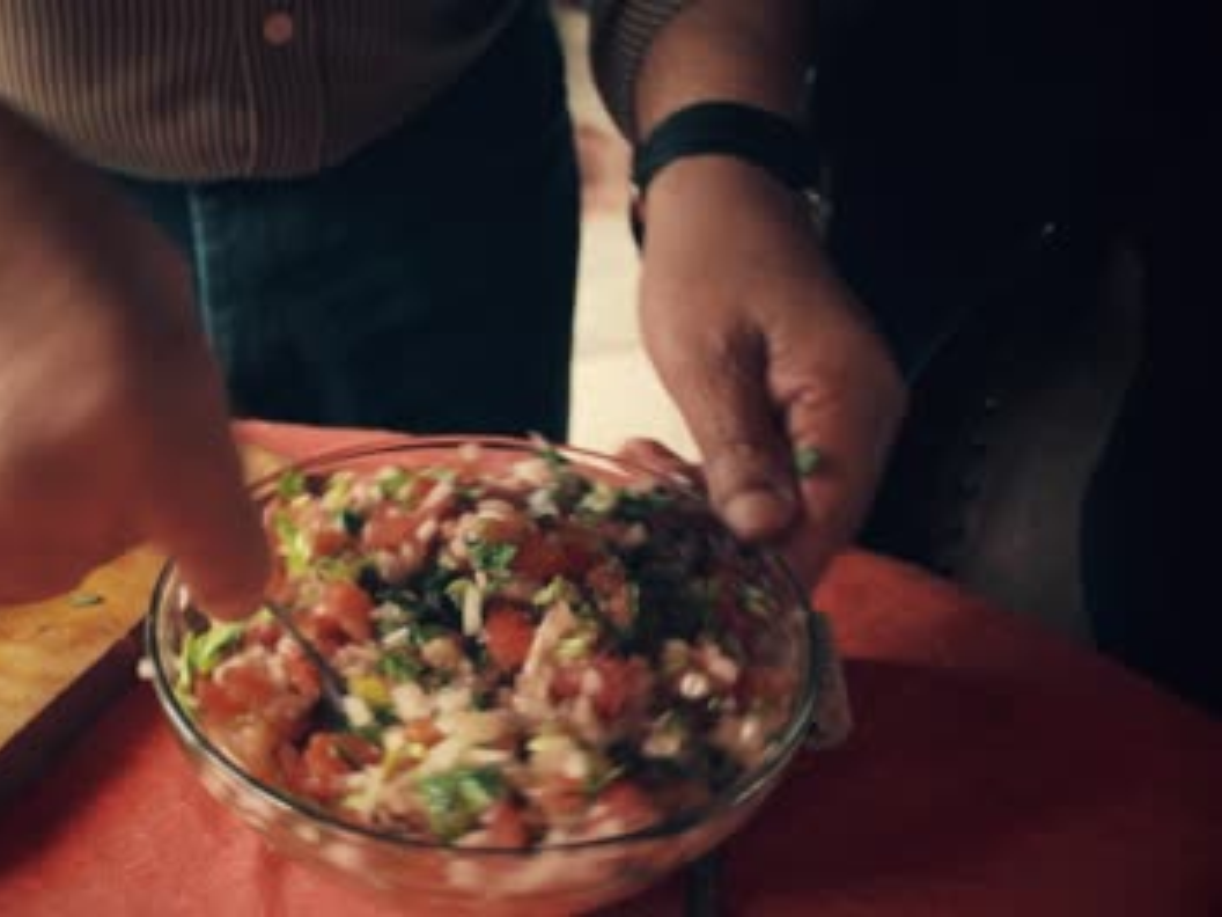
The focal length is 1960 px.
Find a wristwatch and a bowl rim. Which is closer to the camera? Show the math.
Wristwatch: at (737, 144), depth ≈ 79.1 cm
Bowl rim: at (650, 831), depth ≈ 55.7 cm
Depths: 55.7 < 79.1
Closer: bowl rim
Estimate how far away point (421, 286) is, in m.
0.944
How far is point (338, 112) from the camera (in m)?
0.842
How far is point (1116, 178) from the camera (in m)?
0.888
